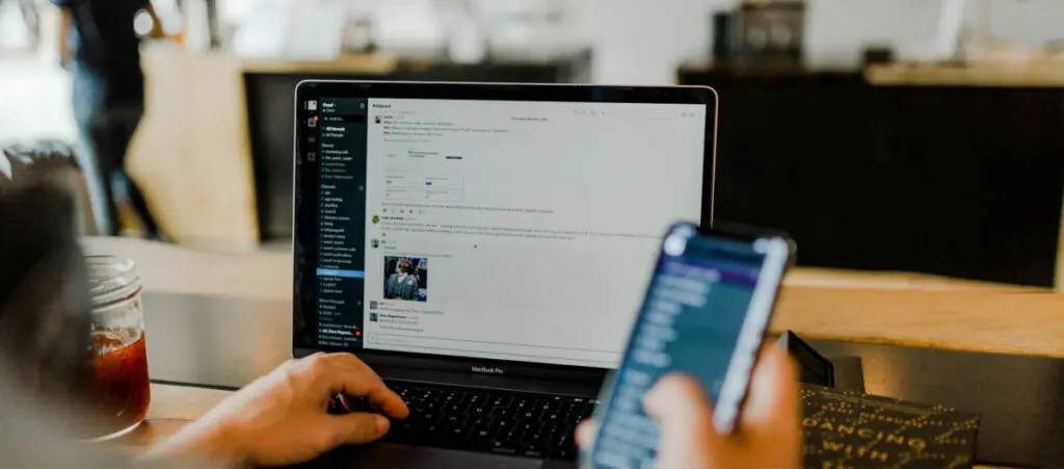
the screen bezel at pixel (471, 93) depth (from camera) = 89.0 cm
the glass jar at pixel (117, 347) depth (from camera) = 83.7 cm
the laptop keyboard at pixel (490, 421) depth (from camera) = 84.6 cm
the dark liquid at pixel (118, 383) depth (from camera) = 83.7 cm
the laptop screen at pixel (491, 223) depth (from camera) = 89.0 cm
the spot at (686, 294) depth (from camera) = 68.3 cm
